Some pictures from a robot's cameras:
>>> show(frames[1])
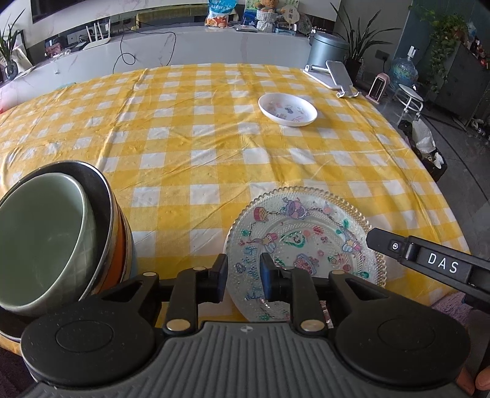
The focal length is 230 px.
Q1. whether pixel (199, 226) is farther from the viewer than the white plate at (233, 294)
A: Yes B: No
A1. A: Yes

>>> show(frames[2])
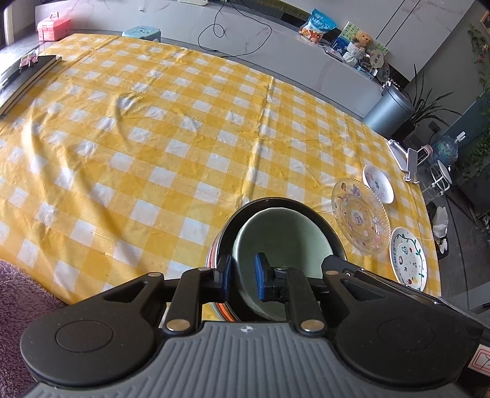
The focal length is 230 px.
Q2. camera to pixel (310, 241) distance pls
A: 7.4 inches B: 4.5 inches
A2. A: 7.4 inches

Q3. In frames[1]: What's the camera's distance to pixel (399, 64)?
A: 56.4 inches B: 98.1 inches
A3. A: 56.4 inches

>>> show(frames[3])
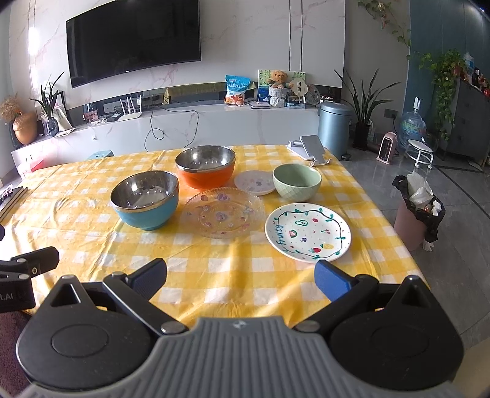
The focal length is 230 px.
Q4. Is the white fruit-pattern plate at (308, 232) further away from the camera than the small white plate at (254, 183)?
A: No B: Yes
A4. A: No

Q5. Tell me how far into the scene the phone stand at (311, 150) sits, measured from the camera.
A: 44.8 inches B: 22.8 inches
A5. B: 22.8 inches

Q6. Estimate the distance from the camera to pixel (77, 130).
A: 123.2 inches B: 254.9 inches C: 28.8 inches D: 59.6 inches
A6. D: 59.6 inches

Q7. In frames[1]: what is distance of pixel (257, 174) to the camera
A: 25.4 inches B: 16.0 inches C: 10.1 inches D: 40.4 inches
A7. C: 10.1 inches

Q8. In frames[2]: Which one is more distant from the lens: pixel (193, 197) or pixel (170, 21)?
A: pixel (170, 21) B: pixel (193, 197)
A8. A: pixel (170, 21)

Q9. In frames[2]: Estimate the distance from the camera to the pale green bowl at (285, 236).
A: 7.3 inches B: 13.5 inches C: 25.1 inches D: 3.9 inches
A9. A: 7.3 inches

